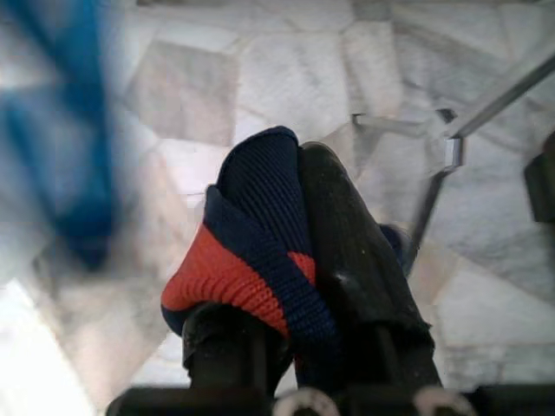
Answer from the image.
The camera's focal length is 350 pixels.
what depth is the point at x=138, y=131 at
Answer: 81.6 centimeters.
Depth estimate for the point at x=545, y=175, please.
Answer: 73.1 centimeters.
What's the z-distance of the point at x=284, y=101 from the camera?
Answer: 83.7 centimeters.
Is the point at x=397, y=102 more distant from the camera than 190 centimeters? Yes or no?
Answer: No.
